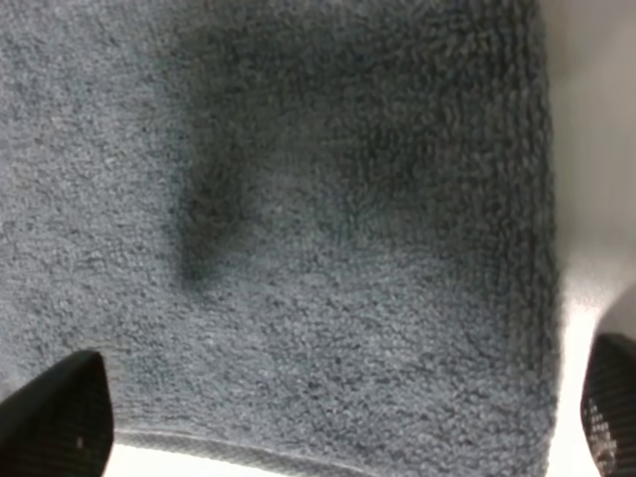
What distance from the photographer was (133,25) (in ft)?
0.450

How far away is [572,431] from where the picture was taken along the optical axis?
0.415 ft

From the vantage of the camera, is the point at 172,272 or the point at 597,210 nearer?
the point at 597,210

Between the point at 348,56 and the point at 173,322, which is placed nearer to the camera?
the point at 348,56

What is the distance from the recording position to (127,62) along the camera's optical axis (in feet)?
0.461

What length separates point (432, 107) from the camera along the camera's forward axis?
0.378 feet

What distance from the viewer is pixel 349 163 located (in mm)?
124

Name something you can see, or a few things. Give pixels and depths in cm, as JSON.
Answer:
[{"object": "towel", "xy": [299, 249], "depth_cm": 13.5}]

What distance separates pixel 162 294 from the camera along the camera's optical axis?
0.155 meters

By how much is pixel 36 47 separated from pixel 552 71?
12.1 centimetres

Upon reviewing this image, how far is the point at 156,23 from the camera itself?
134mm

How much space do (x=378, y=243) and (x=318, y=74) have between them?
37mm

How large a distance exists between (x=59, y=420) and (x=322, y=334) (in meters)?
0.058

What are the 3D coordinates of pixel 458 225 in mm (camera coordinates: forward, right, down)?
(119, 27, -3)

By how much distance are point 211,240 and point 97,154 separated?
0.037 meters

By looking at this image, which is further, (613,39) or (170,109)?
(170,109)

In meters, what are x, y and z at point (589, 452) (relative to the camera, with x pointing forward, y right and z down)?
(0.125, 0.055, 0.043)

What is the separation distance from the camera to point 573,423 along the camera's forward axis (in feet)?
0.414
